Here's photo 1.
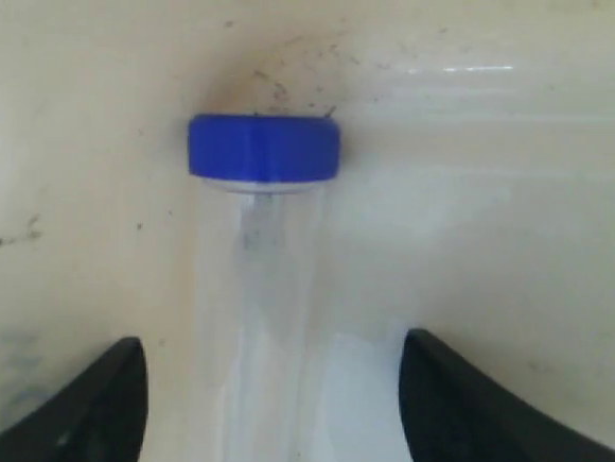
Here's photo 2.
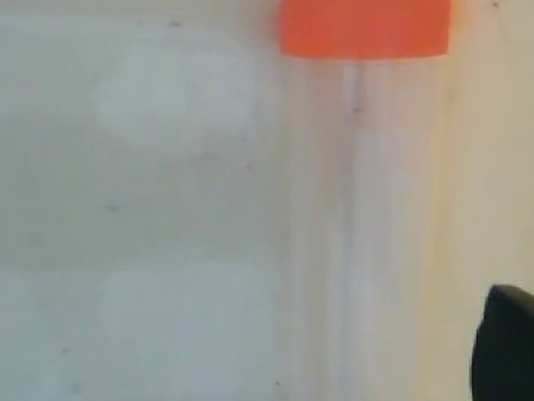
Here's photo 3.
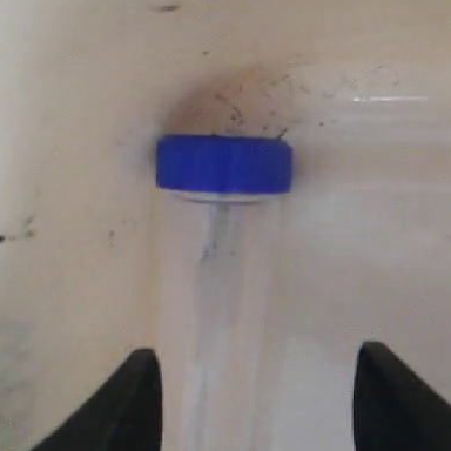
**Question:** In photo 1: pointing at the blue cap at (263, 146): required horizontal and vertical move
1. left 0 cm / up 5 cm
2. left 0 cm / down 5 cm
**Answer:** 1

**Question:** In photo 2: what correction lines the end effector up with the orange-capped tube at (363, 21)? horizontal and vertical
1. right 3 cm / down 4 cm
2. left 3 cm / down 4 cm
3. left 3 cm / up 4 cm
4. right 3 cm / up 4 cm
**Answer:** 4

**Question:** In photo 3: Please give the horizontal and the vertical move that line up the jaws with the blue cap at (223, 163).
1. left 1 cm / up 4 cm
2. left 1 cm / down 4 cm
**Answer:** 1

